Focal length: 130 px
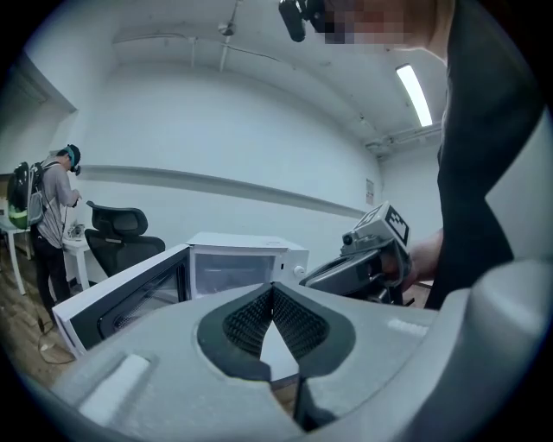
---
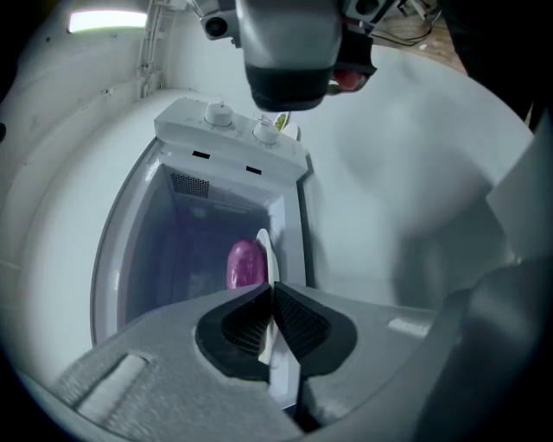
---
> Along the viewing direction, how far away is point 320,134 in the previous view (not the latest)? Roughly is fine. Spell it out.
One hundred eighty-six centimetres
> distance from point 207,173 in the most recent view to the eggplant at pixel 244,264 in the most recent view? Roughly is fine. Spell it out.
Thirteen centimetres
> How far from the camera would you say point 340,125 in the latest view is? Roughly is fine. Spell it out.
Seventeen centimetres
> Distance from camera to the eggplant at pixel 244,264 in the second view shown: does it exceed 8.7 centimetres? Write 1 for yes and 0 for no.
1
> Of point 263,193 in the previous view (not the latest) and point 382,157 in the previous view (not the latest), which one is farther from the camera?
Point 382,157 in the previous view (not the latest)
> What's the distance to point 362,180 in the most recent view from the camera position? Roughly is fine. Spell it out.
Fourteen centimetres
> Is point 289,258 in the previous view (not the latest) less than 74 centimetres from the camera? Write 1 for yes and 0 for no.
1
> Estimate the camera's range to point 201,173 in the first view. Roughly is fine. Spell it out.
One hundred twenty-one centimetres
